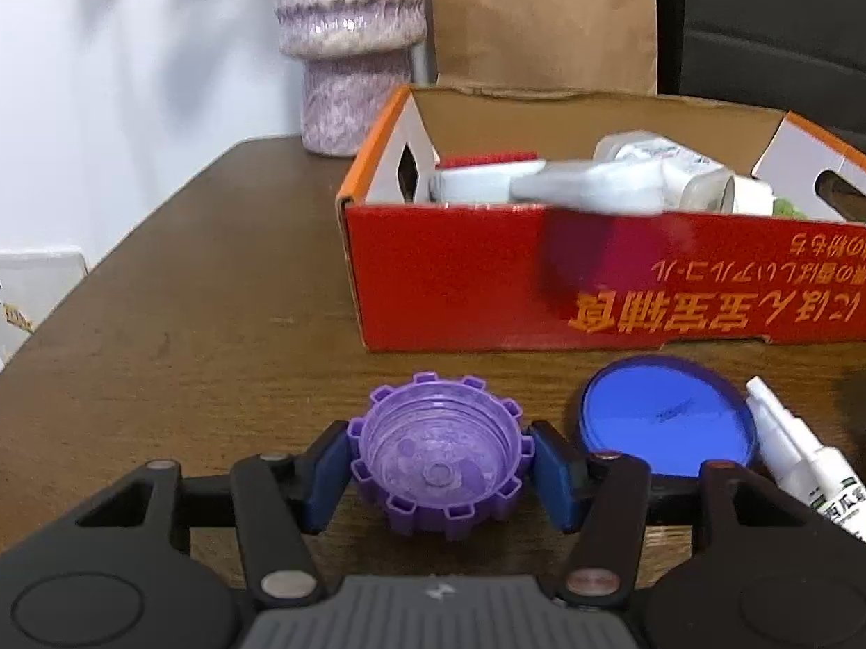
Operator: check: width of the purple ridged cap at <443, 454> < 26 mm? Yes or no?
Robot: No
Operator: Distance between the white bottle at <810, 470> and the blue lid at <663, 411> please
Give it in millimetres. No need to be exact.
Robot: 58
